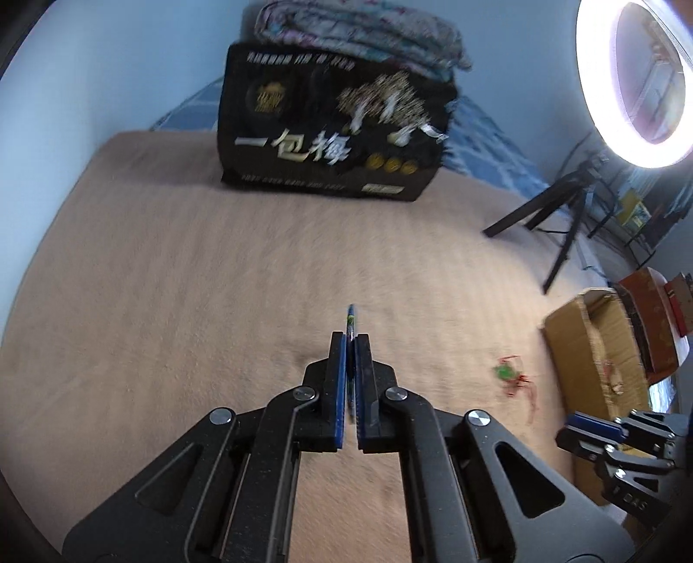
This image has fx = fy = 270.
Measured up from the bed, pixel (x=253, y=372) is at 0.000 meters.
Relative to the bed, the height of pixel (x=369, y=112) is 0.098 meters.
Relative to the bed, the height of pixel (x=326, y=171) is 0.032 meters.
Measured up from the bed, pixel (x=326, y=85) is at 0.117 meters.
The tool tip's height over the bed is 0.061 meters.
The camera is 0.184 meters above the bed.
